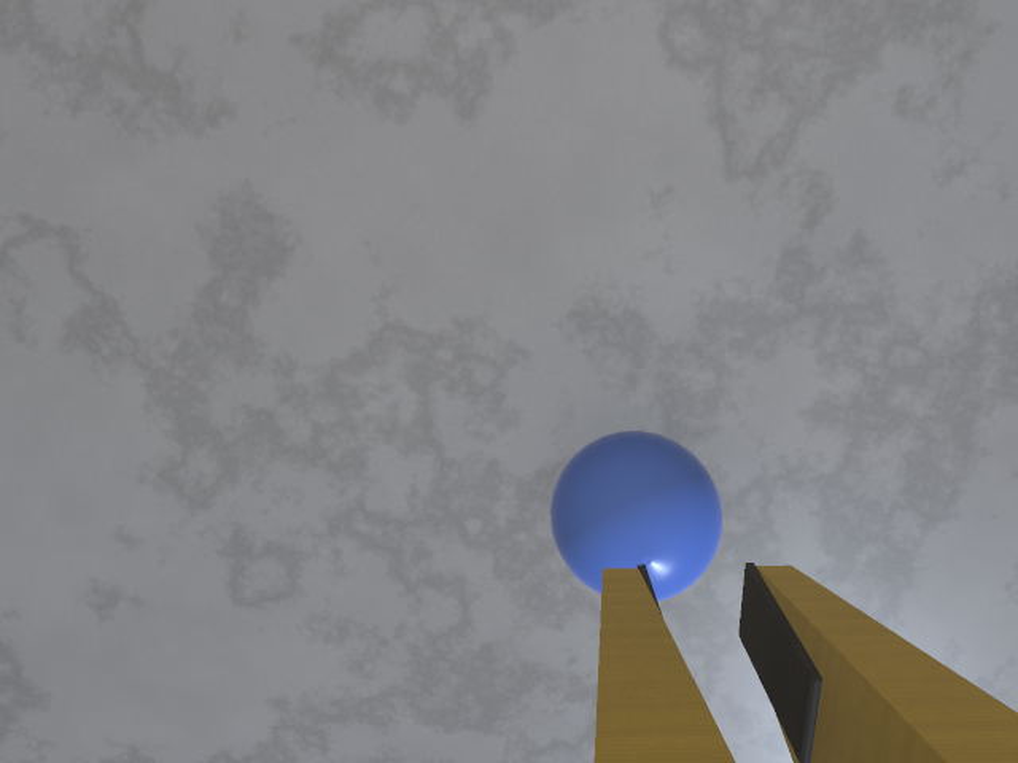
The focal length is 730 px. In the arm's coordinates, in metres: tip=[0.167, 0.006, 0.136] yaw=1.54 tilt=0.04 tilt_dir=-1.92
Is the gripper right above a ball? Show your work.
Ball: pixel (637, 511)
Going straight down, the gripper lands at: (618, 395)
Gap right in the image ≈ 0.000 m
Gap up in the image ≈ -0.014 m
Image right, in the arm's axes = (cos(yaw), sin(yaw)) = (cos(1.54), sin(1.54)) = (0.031, 1.000)
Image up, in the arm's axes = (-sin(yaw), cos(yaw)) = (-1.000, 0.031)
Move = gap right * image right + gap up * image up = 0.000 * (0.031, 1.000) + (-0.014) * (-1.000, 0.031) = (0.014, 0.000) m
Target = tip + move = (0.167, 0.006) + (0.014, 0.000) = (0.181, 0.006) m
Distance to move = sqrt(0.014^2 + 0.000^2) = 0.014 m
Lined up (within 0.02 m)? 0.014 < 0.02, so yes
